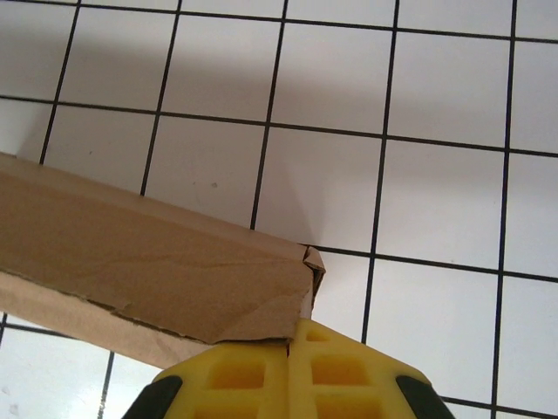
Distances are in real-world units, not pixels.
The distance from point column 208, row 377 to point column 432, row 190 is 26 centimetres.
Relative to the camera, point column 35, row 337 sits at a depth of 29 centimetres.
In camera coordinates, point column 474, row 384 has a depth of 26 centimetres.
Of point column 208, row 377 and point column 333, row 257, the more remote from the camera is point column 333, row 257.
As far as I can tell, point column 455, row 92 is 29 centimetres from the camera.
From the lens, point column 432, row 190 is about 28 centimetres away.
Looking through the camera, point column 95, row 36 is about 32 centimetres away.
